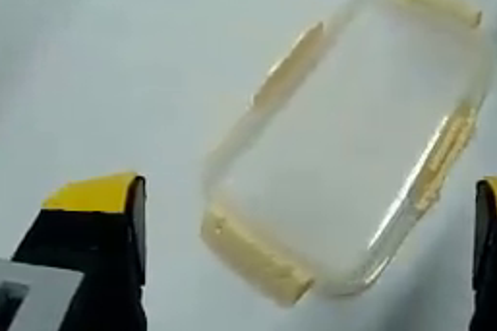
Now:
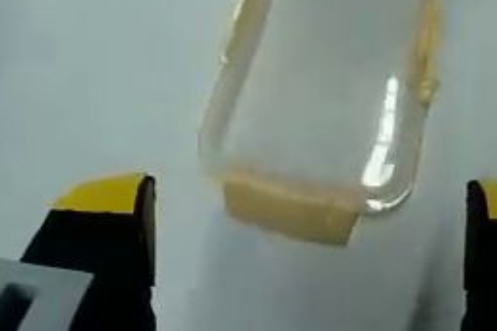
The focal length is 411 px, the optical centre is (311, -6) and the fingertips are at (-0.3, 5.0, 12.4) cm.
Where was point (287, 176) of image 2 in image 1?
[262, 230]
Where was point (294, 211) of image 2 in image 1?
[259, 262]
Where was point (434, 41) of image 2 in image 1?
[451, 155]
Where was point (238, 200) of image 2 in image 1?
[215, 231]
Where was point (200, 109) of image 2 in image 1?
[217, 136]
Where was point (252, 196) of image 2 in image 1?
[227, 233]
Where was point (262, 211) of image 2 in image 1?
[232, 250]
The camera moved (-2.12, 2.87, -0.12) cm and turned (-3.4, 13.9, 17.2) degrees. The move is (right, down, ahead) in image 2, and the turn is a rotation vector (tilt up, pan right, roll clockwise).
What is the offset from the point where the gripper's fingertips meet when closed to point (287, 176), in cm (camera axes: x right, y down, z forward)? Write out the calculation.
In image 1: (262, 230)
Lens distortion: too large to triangulate
Depth ~ 18.8 cm
Right of the camera ~ -1.2 cm
Down from the camera ~ 8.9 cm
From the fingertips = (right, down, depth) - fingertips = (-1.2, 8.9, 18.8) - (-0.3, 5.0, 12.4) = (-0.9, 3.9, 6.4) cm
If I closed now, would that point be between the fingertips? no
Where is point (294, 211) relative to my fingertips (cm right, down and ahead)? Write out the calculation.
In image 1: (259, 262)
Lens distortion: too large to triangulate
Depth ~ 17.0 cm
Right of the camera ~ -0.7 cm
Down from the camera ~ 10.0 cm
From the fingertips = (right, down, depth) - fingertips = (-0.7, 10.0, 17.0) - (-0.3, 5.0, 12.4) = (-0.4, 5.0, 4.6) cm
If I closed now, would that point be between the fingertips? no
